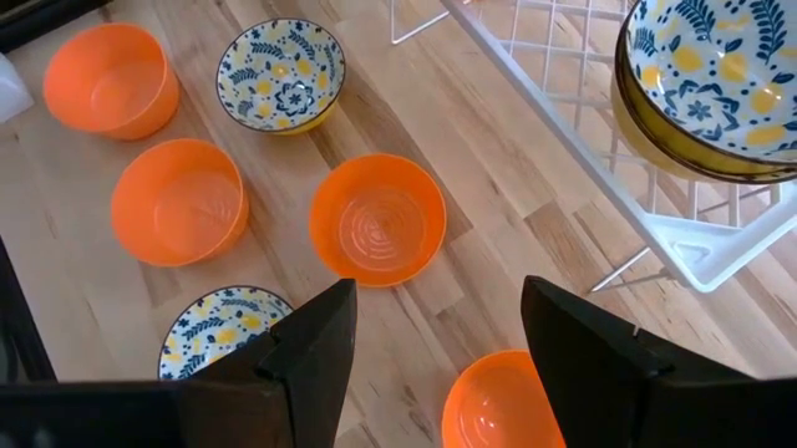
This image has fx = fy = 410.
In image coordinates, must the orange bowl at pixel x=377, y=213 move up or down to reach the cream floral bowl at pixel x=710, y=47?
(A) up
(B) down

A

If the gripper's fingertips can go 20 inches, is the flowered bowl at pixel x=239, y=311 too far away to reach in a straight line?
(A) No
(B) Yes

A

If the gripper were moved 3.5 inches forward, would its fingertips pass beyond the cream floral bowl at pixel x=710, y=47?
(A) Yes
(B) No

B

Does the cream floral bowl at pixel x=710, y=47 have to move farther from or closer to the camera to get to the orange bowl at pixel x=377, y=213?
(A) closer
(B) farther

B

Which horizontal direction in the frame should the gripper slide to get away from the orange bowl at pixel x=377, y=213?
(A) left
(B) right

B

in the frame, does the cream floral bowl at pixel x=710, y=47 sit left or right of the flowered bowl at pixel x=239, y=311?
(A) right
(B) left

A

